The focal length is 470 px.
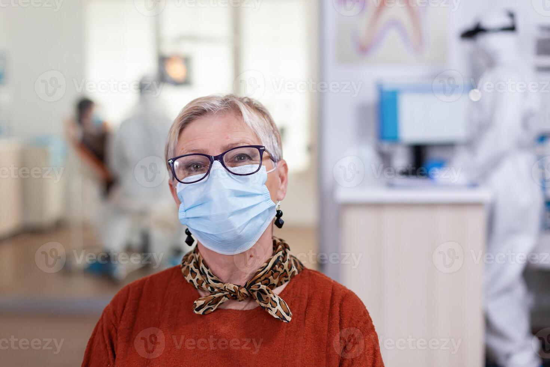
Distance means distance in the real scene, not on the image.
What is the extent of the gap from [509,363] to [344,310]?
1618mm

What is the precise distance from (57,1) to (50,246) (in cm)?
152

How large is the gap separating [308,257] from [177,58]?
1464 mm

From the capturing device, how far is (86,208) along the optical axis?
2982 millimetres

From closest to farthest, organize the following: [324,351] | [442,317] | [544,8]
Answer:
[324,351] < [442,317] < [544,8]

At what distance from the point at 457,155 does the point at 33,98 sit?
8.46 feet

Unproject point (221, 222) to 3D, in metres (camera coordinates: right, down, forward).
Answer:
(-0.11, 0.08, 0.98)

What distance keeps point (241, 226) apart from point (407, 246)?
131 cm

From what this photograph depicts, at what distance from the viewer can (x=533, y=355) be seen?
2.23 meters

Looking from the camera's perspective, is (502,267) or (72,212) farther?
(72,212)

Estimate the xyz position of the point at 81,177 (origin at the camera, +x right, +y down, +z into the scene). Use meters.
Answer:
(-1.21, -0.04, 2.96)

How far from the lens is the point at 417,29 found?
8.61 feet

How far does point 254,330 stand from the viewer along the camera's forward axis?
976mm

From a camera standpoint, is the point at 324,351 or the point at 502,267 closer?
the point at 324,351

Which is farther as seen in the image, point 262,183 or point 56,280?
point 56,280

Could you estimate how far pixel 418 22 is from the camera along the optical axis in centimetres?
262

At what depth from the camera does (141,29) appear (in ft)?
9.53

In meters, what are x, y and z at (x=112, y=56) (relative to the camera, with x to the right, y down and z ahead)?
(-0.99, -0.77, 2.87)

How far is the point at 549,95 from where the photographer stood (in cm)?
257

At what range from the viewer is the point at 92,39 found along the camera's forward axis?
2.88m

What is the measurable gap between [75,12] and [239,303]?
2557 millimetres

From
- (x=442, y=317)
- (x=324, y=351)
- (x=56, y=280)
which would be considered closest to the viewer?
(x=324, y=351)

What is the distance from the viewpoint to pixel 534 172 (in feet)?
7.98
